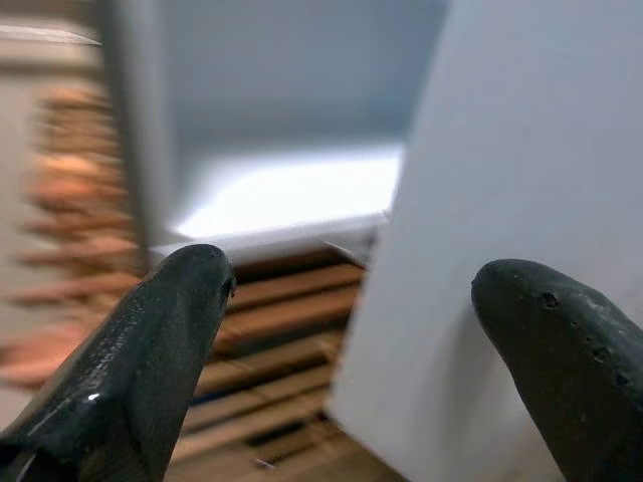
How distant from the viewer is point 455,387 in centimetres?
12.1

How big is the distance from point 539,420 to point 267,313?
0.266 metres

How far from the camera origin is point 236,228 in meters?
0.347

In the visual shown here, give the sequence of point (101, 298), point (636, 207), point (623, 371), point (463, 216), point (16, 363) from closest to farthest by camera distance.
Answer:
point (623, 371)
point (636, 207)
point (463, 216)
point (16, 363)
point (101, 298)

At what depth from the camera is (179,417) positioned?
0.077 metres

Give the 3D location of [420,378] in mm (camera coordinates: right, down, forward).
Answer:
(32, 47, 131)

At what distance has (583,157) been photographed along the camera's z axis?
92 millimetres

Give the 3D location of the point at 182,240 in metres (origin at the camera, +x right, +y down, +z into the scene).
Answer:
(-0.111, 0.005, 0.324)

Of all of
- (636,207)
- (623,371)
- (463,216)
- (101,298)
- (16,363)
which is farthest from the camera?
(101,298)

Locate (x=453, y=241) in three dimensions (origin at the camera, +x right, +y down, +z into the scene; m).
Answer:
(0.038, 0.002, 0.118)

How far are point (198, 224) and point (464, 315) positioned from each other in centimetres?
26.3

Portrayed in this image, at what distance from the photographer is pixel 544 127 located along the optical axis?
0.313 feet

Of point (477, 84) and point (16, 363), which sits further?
point (16, 363)

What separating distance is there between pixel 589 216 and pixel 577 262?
0.011m

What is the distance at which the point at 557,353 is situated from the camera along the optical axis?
0.239 ft

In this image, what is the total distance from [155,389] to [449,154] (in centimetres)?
9.0

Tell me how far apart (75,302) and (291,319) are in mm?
165

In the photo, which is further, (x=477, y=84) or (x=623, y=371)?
(x=477, y=84)

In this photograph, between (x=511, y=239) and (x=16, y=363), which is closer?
(x=511, y=239)

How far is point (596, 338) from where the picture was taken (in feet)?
0.213

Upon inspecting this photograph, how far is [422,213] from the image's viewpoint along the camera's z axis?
4.82 inches

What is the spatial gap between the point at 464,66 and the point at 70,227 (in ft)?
1.240

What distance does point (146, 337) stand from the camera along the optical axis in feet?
0.206
